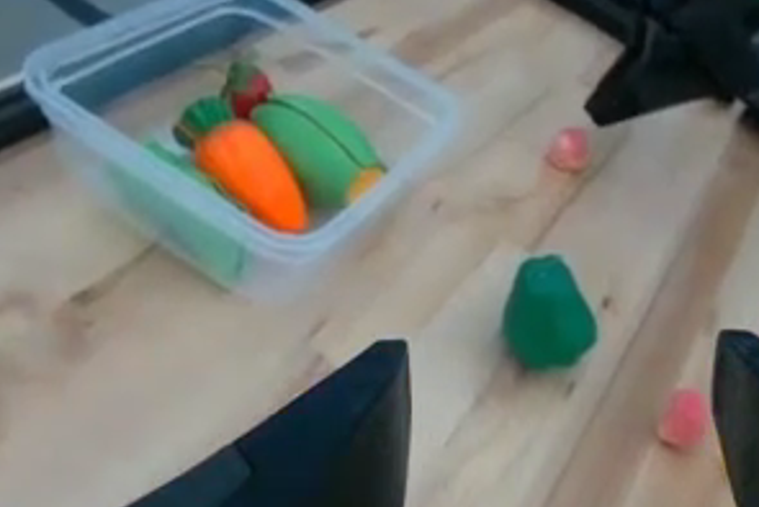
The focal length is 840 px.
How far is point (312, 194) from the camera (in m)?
0.446
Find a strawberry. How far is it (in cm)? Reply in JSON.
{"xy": [248, 88], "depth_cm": 48.2}
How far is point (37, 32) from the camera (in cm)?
179.1
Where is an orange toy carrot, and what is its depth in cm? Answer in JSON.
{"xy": [235, 155], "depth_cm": 42.7}
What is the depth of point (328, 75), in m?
0.571
